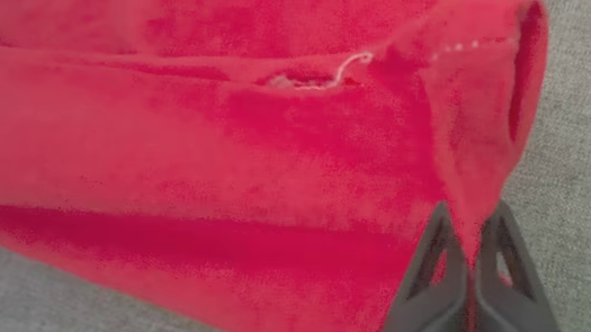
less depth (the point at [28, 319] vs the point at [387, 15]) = point at [387, 15]
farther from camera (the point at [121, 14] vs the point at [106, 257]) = point at [121, 14]
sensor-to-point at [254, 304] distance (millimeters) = 146
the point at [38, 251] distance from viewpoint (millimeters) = 183
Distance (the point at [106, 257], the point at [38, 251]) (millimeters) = 25
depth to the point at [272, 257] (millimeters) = 145
